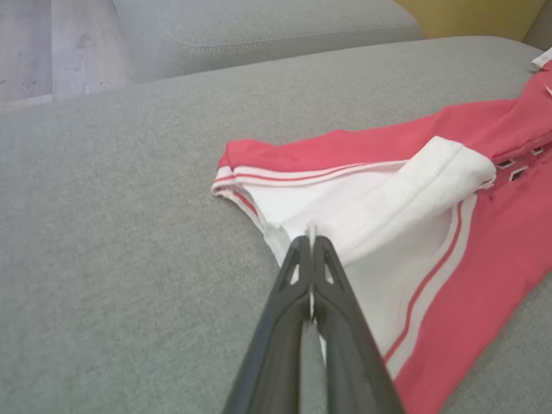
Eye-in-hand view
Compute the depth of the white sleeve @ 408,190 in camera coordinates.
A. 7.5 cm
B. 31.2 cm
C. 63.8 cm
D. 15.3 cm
D.

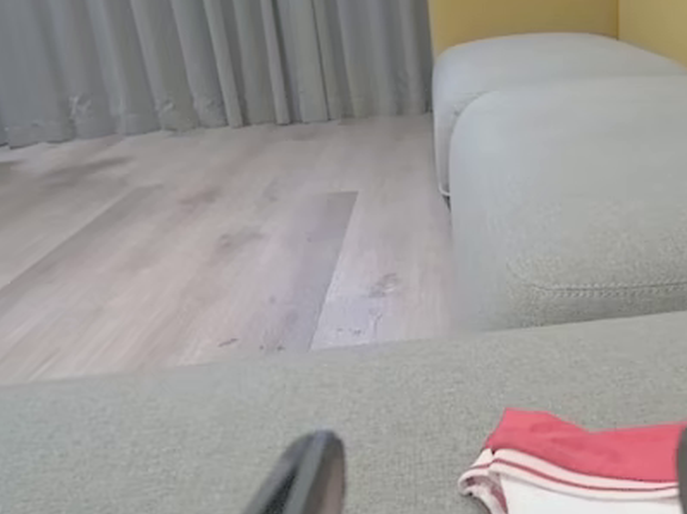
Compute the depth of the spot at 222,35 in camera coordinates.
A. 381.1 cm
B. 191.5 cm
A.

